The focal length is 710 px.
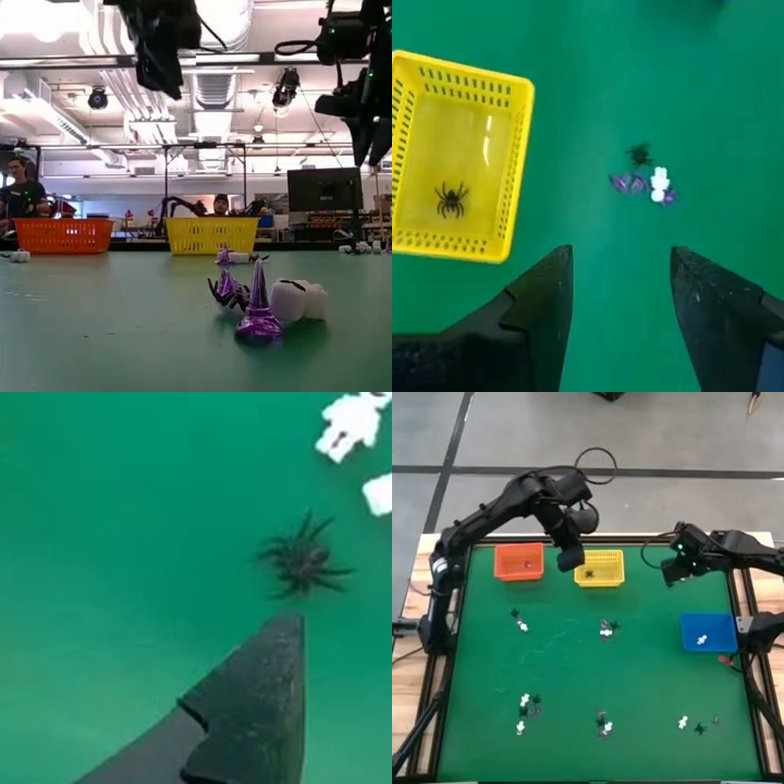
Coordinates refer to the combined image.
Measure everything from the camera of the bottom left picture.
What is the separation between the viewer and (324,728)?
24.3cm

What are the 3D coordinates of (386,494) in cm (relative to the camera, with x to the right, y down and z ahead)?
(6.3, -3.1, 22.8)

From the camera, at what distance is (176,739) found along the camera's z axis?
7.0 cm

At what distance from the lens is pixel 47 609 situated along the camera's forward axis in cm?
26.0

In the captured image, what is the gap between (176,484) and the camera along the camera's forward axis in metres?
0.252

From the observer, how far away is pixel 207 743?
0.225 ft

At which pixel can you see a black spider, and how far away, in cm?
(305, 554), 24.3 cm

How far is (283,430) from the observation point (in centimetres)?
24.5

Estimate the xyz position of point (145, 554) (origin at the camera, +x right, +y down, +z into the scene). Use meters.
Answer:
(-0.016, -0.012, 0.254)

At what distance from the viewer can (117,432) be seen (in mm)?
255

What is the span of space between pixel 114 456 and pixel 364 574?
0.096 meters

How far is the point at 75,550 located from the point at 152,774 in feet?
0.653

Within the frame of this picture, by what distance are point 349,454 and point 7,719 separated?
14.8 cm

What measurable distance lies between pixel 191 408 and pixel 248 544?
5.2 centimetres

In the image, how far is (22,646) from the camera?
0.856ft
